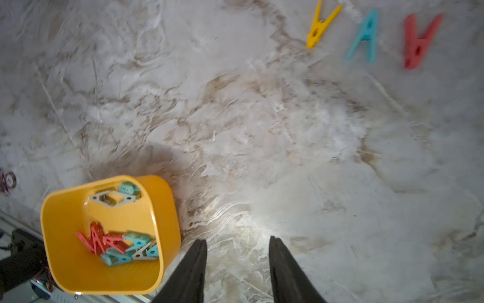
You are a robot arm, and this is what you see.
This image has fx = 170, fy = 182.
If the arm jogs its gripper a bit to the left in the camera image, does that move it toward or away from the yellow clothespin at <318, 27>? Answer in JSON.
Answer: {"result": "away from"}
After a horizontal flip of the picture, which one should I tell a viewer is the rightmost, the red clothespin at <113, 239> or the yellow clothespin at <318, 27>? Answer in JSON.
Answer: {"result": "the red clothespin"}
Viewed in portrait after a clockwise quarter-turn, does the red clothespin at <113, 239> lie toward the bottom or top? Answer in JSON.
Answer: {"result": "top"}
